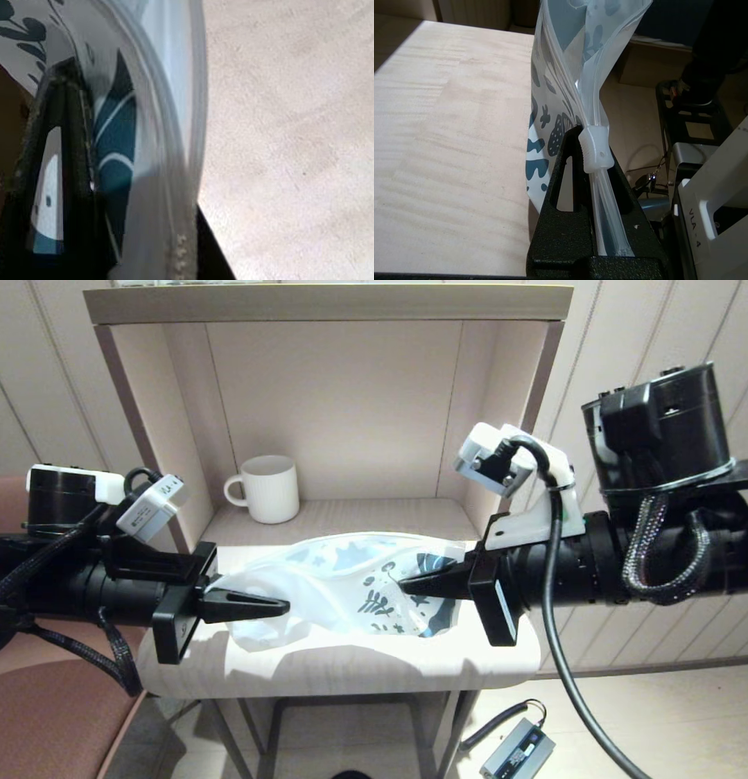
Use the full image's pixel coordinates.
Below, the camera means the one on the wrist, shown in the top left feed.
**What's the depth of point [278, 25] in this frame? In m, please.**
Maybe 0.267 m.

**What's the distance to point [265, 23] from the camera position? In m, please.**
About 0.267 m from the camera.

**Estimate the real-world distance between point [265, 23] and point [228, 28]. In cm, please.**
Roughly 1.6 cm in a straight line.

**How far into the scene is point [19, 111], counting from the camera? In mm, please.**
It's roughly 1040 mm from the lens.

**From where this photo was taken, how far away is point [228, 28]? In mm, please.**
It's about 263 mm away.

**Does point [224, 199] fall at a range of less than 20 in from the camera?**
Yes.

